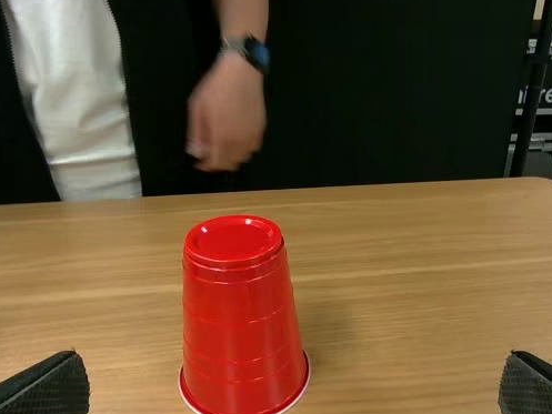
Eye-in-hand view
The surface at (260,1) and the surface at (237,262): which is further from the camera?
a: the surface at (237,262)
b: the surface at (260,1)
b
Please report the distance between the lens and the surface at (475,308).
a: 37.4 centimeters
b: 17.2 centimeters
c: 7.9 centimeters
a
Is the surface at (372,197) farther from the camera than the surface at (388,239), or is it the other way around?
a: the surface at (372,197)
b: the surface at (388,239)
a
